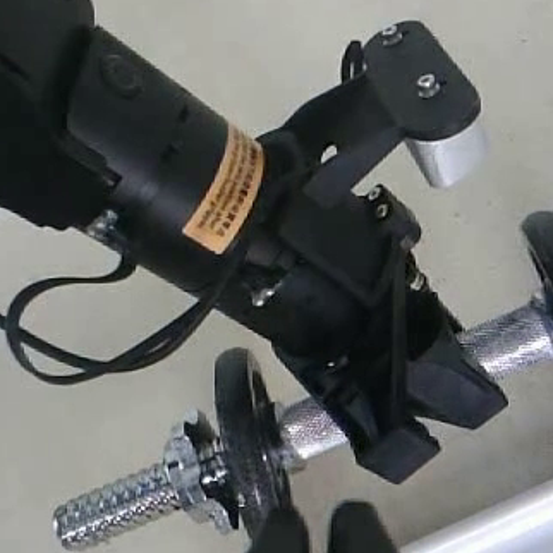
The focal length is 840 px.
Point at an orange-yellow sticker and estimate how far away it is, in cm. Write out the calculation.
Position in the image: (222, 215)
Edges: (205, 246), (252, 140)
Size in the image = sqrt((252 - 205)^2 + (246 - 140)^2) = 116 px
Physical size: about 3.8 cm
Distance from the camera = focal length * physical size / size in the image = 840 * 3.8 / 116 = 27.5 cm
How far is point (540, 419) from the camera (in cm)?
39.8
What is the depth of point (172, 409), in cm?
46.6
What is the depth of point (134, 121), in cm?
24.6
